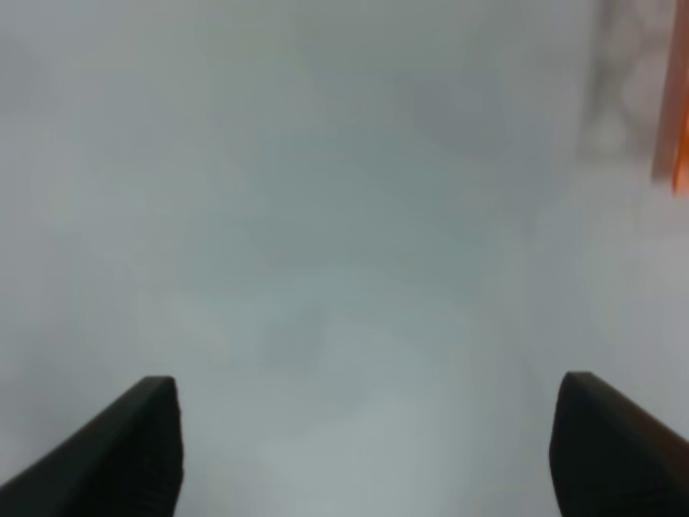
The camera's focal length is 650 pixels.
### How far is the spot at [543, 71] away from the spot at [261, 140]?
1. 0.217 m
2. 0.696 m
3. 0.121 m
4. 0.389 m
3

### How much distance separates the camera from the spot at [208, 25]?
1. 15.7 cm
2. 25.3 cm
2

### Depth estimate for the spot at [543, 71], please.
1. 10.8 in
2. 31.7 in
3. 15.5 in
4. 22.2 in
1

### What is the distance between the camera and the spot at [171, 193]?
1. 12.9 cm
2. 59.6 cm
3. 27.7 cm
3

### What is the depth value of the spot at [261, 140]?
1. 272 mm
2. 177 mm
1

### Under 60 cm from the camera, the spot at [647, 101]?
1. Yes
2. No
1

